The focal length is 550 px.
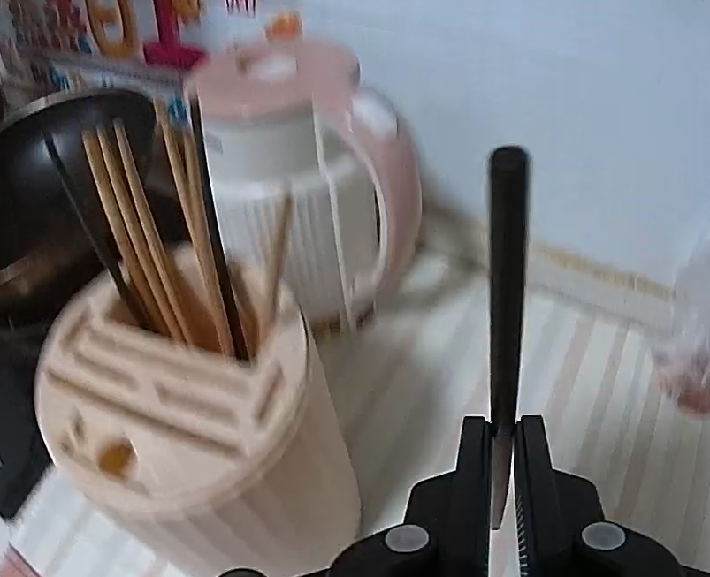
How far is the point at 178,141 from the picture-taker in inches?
9.62

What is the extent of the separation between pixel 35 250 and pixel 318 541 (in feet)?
1.47

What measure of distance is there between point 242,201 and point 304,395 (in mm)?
185

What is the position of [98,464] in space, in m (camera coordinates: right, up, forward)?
(-0.117, -0.074, 0.210)

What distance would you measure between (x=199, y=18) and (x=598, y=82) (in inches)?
16.38

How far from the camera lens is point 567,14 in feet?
1.06

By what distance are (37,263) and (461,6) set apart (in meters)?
0.39

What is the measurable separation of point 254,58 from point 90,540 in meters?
0.40

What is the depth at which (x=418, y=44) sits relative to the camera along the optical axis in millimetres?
409

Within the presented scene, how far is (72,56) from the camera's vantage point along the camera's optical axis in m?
0.70

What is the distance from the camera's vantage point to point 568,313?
0.48m

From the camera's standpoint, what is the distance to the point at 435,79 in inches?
16.70

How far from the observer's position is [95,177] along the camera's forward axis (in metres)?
0.24

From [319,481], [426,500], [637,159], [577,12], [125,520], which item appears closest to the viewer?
[426,500]

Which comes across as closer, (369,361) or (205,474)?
(205,474)

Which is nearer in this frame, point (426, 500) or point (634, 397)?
point (426, 500)

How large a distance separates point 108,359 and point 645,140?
1.260 feet

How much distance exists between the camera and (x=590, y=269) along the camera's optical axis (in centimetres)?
46.5

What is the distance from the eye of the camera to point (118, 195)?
250 mm

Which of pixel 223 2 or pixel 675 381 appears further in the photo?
pixel 223 2

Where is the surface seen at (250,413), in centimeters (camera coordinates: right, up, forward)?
(-4.5, -5.1, 22.1)

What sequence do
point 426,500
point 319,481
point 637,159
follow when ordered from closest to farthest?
point 426,500 < point 319,481 < point 637,159

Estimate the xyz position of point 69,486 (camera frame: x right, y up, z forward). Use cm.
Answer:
(-26.3, -16.6, 40.8)
